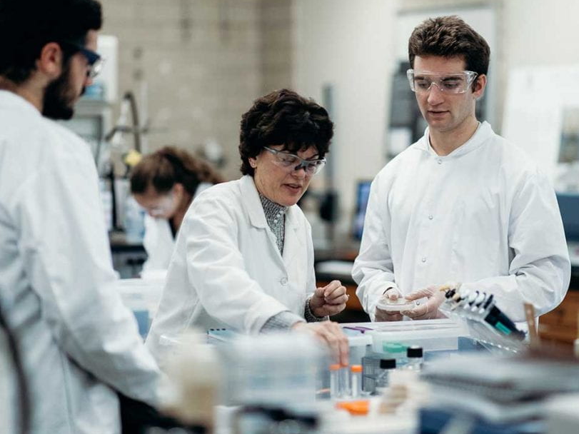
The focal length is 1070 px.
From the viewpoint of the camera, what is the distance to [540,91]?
20.1 feet

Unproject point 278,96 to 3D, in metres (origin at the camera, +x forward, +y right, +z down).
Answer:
(2.63, -0.03, -0.30)

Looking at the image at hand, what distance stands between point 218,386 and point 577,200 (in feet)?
13.4

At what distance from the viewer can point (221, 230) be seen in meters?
2.54

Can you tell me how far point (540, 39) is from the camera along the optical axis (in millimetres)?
6259

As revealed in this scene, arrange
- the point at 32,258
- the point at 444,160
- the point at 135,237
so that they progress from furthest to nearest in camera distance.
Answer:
the point at 135,237
the point at 444,160
the point at 32,258

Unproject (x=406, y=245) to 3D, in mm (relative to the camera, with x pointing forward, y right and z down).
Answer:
(3013, 330, 82)

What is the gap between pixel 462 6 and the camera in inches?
259

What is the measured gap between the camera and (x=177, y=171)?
4401 millimetres

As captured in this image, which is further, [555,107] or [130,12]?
[130,12]

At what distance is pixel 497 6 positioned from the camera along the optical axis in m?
6.43

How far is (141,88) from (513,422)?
646 centimetres

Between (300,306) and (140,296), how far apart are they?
0.79 meters

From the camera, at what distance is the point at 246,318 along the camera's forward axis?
2.37m

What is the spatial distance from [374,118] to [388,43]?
52 cm

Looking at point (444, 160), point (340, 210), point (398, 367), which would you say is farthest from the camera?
point (340, 210)

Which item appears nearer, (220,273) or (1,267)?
(1,267)

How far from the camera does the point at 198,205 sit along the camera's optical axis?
2.60 m

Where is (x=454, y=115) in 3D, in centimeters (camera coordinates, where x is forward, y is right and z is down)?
(291, 45, -28)

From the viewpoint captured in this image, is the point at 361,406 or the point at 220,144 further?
the point at 220,144

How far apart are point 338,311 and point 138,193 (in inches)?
75.0

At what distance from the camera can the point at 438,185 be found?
2.98 metres

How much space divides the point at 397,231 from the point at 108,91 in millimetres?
3994
